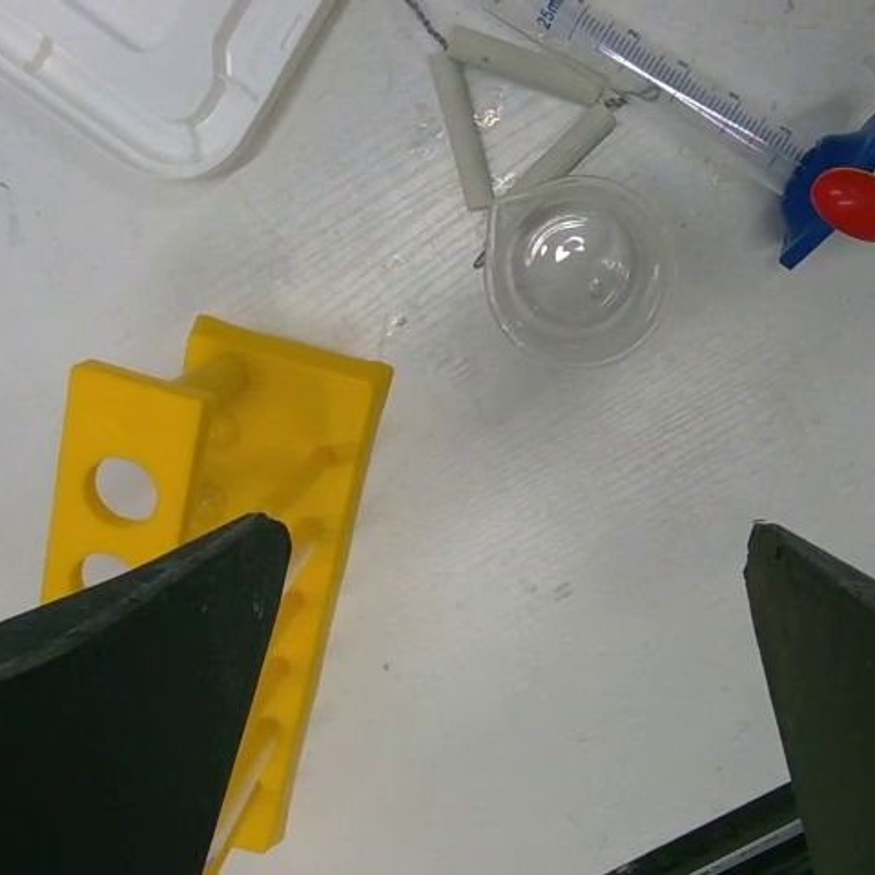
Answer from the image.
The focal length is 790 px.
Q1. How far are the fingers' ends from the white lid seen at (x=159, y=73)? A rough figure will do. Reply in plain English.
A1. roughly 242 mm

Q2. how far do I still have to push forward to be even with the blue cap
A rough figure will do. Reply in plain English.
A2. Still 151 mm.

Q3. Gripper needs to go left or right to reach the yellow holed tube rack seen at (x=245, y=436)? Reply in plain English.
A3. Should be left.

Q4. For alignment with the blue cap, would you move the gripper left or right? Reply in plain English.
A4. Going by the photo, right.

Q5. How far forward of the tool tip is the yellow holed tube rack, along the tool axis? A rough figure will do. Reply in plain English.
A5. Something like 117 mm.

